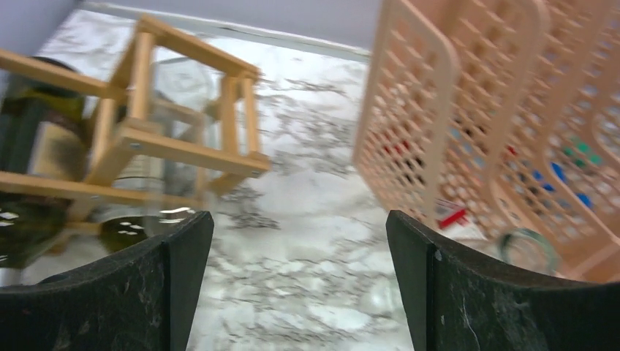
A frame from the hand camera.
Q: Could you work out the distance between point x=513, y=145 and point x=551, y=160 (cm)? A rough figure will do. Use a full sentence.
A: In the real scene, point x=513, y=145 and point x=551, y=160 are separated by 10 cm, point to point.
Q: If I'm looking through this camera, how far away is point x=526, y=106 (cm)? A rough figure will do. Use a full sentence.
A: The distance from the camera to point x=526, y=106 comes out to 36 cm.
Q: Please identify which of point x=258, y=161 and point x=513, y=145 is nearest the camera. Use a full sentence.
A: Depth-wise, of point x=258, y=161 and point x=513, y=145, the nearer is point x=258, y=161.
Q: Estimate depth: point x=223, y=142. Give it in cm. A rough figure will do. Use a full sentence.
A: Relative to the camera, point x=223, y=142 sits at a depth of 32 cm.
